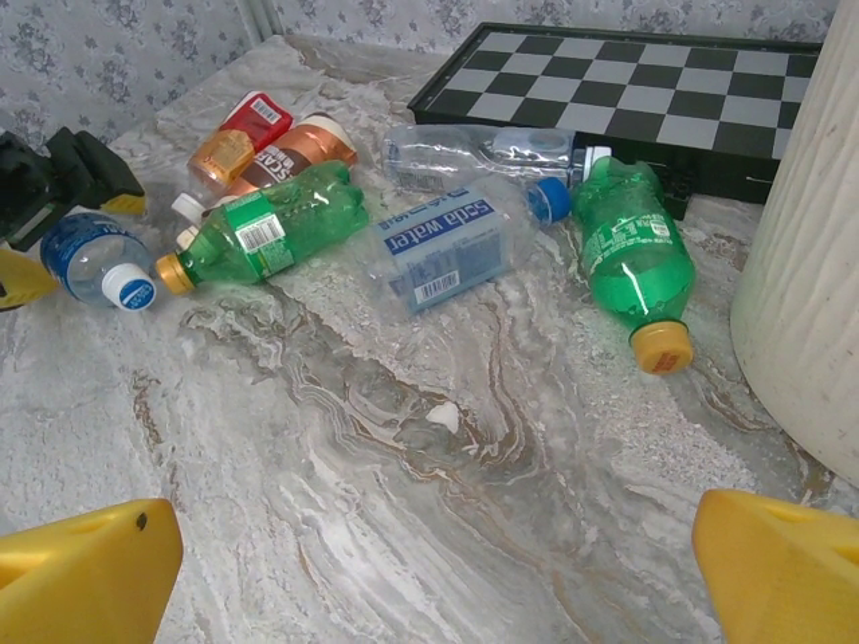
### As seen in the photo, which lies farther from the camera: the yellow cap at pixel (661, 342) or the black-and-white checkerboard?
the black-and-white checkerboard

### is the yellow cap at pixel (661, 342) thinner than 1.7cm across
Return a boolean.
false

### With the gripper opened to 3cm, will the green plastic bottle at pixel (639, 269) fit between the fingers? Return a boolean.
false

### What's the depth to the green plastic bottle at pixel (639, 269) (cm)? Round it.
30cm

